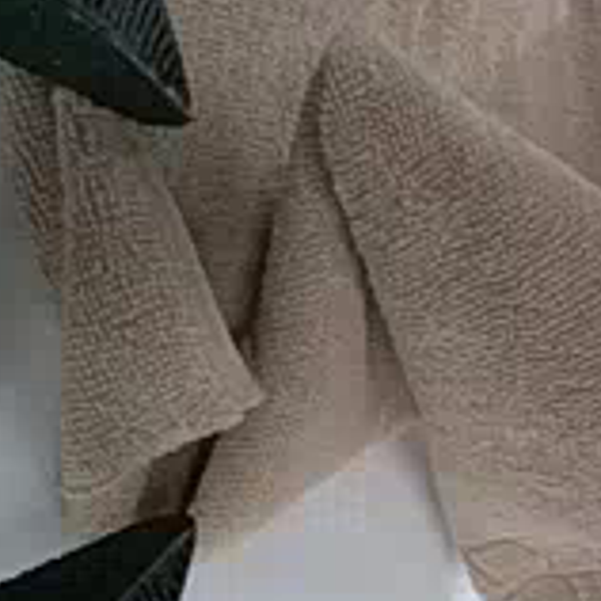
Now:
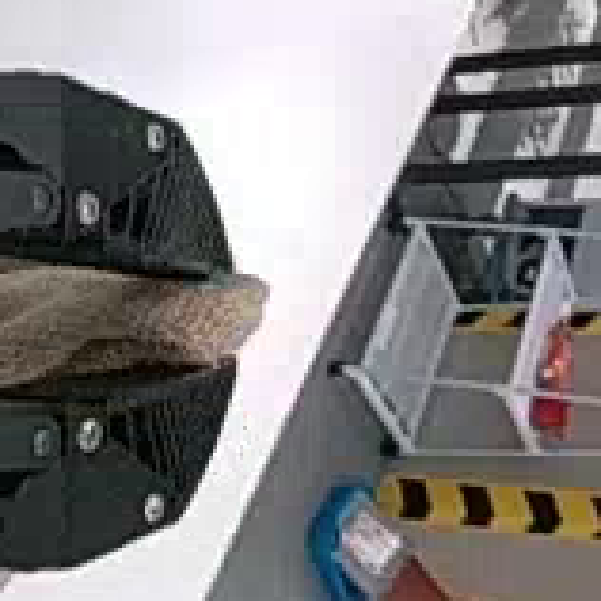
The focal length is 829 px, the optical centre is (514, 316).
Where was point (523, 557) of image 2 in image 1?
out of view
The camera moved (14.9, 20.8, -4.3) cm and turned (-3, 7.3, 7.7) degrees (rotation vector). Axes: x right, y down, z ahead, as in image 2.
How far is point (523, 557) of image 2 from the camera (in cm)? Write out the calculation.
Match in image 1: out of view, so can't triangulate
Estimated depth ≈ 238.6 cm
